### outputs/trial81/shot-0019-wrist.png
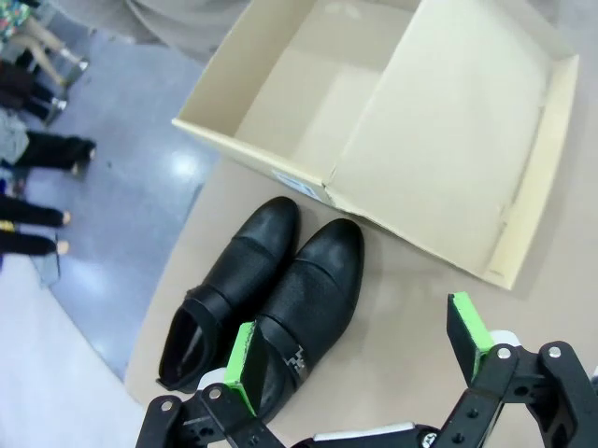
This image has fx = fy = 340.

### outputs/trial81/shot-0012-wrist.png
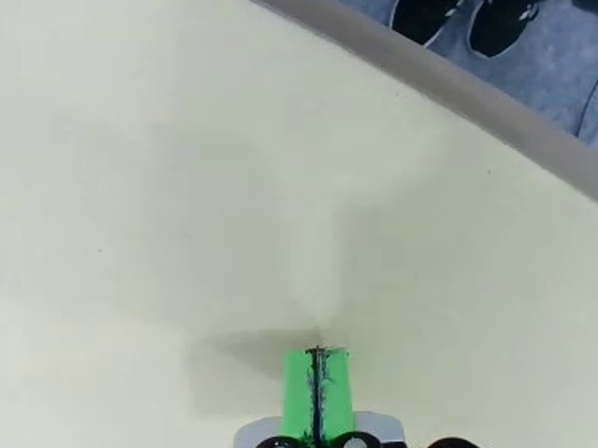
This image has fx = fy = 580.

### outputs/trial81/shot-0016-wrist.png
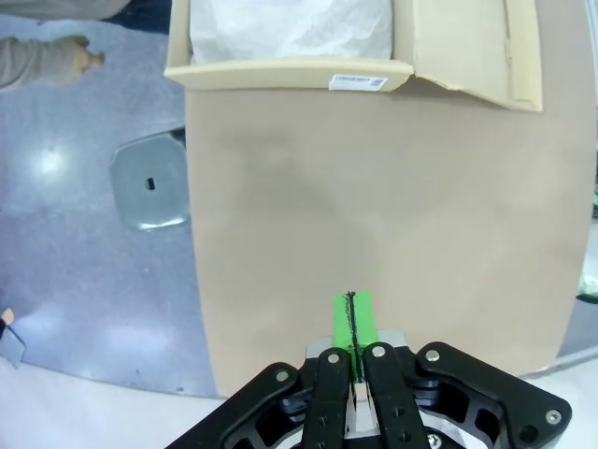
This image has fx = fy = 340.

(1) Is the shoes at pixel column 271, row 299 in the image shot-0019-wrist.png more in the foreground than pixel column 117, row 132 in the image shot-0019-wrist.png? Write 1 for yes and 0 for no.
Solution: 1
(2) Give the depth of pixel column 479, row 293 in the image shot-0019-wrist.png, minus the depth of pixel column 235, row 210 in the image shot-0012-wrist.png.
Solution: 0.194 m
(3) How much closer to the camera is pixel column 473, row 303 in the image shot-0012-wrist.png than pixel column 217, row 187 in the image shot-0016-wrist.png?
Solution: 0.241 m
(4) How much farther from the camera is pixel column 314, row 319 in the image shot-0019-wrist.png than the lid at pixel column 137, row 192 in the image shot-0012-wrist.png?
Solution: 0.196 m
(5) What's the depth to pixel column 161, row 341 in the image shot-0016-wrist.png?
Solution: approx. 1.501 m
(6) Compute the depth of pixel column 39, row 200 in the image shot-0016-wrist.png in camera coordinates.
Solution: approx. 1.322 m
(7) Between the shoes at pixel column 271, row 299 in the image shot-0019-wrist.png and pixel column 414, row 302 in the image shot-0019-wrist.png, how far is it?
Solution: approx. 0.163 m
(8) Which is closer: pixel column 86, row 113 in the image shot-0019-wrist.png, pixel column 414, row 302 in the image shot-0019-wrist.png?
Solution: pixel column 414, row 302 in the image shot-0019-wrist.png
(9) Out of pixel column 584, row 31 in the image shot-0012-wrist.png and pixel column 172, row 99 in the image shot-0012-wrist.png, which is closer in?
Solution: pixel column 172, row 99 in the image shot-0012-wrist.png
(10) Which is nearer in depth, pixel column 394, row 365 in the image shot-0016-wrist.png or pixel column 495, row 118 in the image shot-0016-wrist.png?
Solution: pixel column 394, row 365 in the image shot-0016-wrist.png
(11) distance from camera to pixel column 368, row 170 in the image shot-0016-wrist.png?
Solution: approx. 0.390 m
